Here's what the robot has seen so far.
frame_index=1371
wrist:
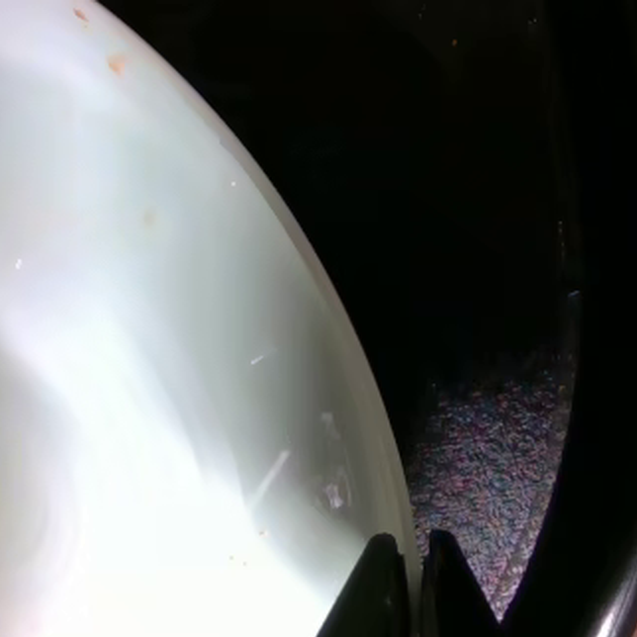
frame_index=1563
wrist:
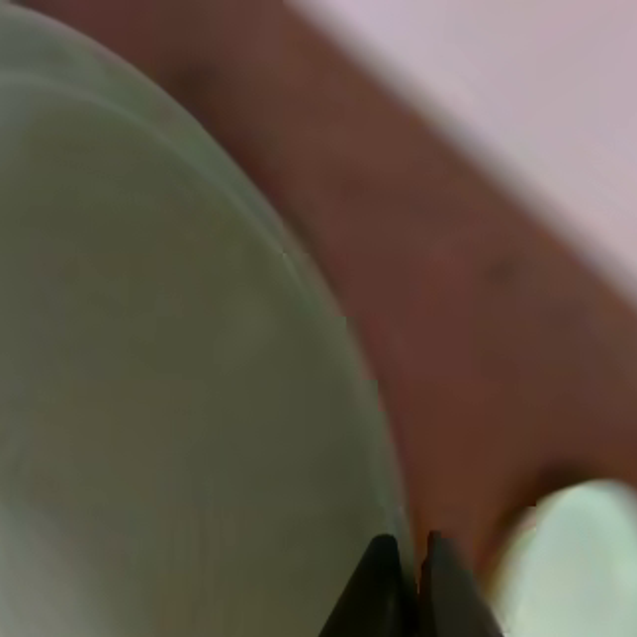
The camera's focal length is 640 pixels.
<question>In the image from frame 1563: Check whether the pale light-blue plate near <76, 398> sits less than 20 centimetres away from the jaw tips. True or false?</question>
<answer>True</answer>
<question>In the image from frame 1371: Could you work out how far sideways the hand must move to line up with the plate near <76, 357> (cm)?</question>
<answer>left 5.9</answer>
